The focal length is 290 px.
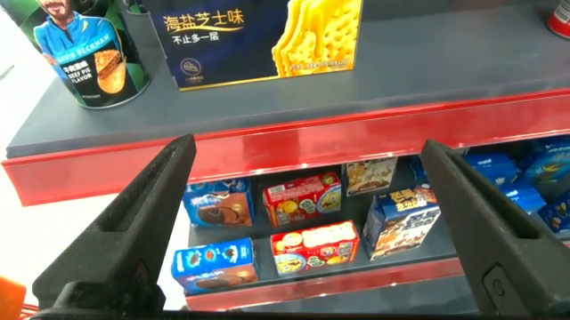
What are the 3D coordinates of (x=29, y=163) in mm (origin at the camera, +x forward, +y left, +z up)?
(194, 172, 1)

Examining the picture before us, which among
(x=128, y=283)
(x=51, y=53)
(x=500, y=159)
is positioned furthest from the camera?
(x=500, y=159)

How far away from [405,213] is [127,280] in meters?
0.378

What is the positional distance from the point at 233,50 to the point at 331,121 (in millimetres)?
87

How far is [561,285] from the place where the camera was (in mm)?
66

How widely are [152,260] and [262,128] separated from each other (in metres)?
0.126

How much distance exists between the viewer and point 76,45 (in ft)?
0.608

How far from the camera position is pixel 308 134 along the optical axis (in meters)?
0.203

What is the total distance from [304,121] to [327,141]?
22mm

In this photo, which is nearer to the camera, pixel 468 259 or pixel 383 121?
pixel 468 259

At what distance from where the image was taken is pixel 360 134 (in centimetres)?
20.6

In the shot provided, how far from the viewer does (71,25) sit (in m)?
0.178

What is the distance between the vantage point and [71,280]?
0.064 m

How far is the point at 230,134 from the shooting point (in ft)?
0.651

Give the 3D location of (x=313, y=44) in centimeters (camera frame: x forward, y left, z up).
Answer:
(21.1, -2.2, 8.7)

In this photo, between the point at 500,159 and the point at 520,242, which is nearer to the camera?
the point at 520,242

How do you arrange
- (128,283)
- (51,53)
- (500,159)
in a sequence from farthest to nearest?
(500,159)
(51,53)
(128,283)

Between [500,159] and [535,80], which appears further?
[500,159]

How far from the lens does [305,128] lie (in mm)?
201

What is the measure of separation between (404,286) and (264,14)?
0.469 m

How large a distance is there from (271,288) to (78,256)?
0.431m

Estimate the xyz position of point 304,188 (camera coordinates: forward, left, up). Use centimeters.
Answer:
(48.4, -3.3, -4.1)

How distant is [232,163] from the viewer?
8.17 inches
